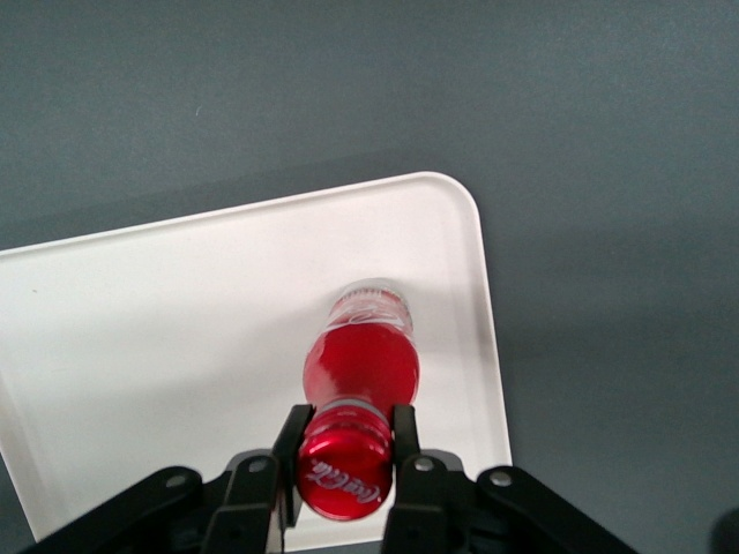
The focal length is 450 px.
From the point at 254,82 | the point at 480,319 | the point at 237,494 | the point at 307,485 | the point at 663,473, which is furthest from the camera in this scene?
the point at 663,473

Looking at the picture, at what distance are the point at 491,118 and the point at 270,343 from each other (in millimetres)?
215

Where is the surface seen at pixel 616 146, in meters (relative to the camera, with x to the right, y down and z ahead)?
(0.158, -0.086, 0.288)

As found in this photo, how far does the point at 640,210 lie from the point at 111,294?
371 mm

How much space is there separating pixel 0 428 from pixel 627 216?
0.48 meters

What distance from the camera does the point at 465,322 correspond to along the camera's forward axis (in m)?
0.31

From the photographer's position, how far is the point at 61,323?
1.052 feet

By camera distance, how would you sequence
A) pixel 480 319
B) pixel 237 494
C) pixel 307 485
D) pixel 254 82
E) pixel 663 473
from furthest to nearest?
1. pixel 663 473
2. pixel 480 319
3. pixel 254 82
4. pixel 307 485
5. pixel 237 494

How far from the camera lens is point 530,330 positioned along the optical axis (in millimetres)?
315

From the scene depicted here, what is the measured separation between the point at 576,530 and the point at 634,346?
275 mm

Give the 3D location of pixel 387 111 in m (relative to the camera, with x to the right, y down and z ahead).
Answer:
(0.008, -0.108, 0.287)

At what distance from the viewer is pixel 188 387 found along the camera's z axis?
1.077 feet

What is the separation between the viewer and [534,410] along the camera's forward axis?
328 mm

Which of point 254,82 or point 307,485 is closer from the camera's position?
point 307,485

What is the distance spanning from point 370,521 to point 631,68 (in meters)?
0.37

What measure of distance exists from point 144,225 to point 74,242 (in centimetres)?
5.4

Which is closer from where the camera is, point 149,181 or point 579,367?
point 149,181

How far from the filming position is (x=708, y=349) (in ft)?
1.03

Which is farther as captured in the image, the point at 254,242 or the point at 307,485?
the point at 254,242

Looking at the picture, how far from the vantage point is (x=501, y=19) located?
275mm

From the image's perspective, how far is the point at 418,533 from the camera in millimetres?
77

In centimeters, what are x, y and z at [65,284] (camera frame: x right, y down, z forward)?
(-22.1, 0.5, 31.5)

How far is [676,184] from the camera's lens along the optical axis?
292 mm
